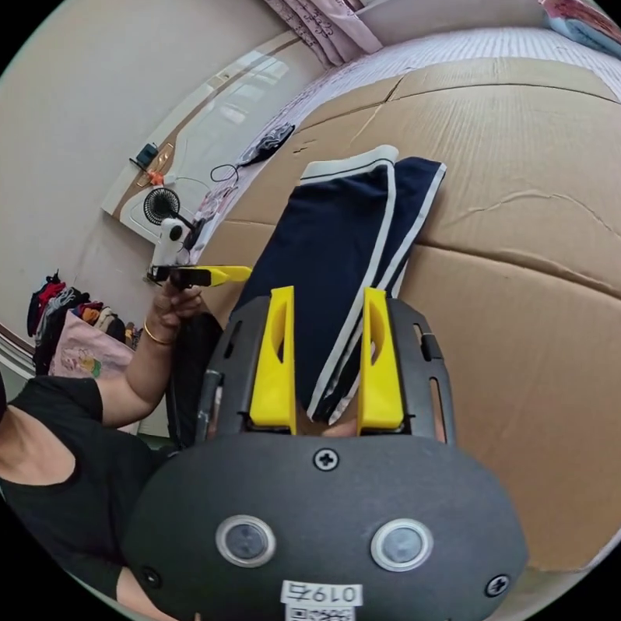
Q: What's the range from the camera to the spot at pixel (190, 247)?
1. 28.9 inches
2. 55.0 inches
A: 2
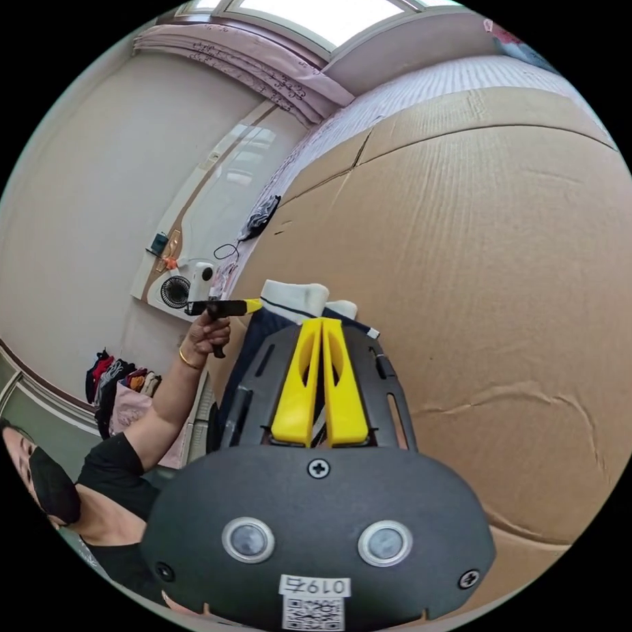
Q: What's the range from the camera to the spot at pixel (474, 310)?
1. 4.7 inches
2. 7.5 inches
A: 2
